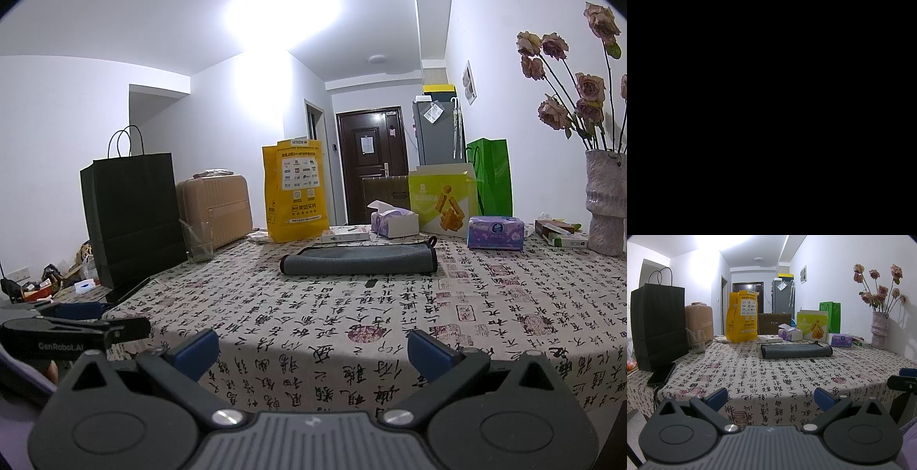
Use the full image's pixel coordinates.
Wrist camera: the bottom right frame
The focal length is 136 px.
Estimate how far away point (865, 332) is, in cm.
94.6
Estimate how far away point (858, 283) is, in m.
0.921
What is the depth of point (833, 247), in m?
1.118
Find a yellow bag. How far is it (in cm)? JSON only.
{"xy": [742, 316], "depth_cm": 73.3}
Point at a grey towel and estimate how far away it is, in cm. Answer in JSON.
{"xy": [796, 351], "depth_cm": 51.5}
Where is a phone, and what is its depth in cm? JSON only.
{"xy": [661, 377], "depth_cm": 30.9}
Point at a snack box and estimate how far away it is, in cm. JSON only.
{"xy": [812, 325], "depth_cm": 82.4}
